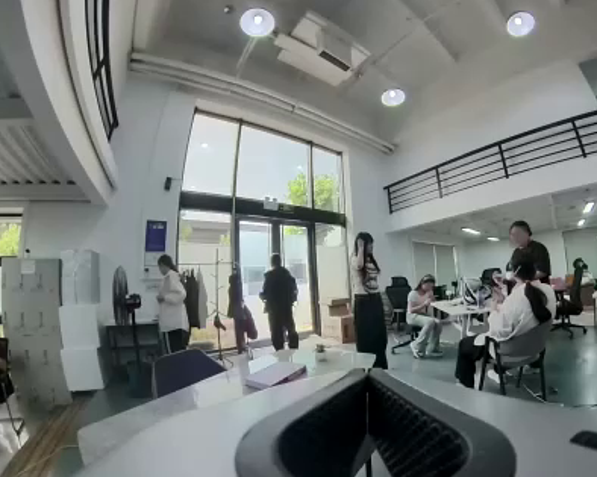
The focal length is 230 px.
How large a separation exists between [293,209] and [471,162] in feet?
12.48

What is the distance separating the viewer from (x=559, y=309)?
5.956 ft

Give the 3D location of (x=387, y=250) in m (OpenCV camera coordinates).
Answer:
(2.189, 0.290, 5.392)

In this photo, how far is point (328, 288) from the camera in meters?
4.72

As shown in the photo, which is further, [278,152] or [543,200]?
[278,152]

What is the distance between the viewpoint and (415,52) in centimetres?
373.0

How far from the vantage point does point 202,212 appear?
3945 mm

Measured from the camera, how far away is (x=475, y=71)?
11.316ft

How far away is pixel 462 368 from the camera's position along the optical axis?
1429 millimetres

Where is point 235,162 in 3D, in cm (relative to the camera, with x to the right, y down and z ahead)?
(-121.7, -142.5, 438.5)

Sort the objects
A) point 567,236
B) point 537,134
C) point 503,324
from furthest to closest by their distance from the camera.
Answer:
point 567,236
point 537,134
point 503,324

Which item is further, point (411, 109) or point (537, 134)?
point (411, 109)

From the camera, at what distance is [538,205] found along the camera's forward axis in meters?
2.90

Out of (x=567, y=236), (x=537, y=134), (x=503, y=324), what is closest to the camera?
(x=503, y=324)

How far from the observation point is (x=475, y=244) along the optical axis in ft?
18.13

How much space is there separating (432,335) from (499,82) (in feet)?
16.84

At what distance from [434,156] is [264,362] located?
5307mm

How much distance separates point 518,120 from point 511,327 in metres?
4.26

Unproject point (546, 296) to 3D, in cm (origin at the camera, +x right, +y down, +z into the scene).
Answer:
(155.2, 35.3, 88.2)

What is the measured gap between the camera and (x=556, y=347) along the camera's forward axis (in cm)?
147.2

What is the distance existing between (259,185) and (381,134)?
3773 millimetres

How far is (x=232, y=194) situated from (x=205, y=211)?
0.57 m
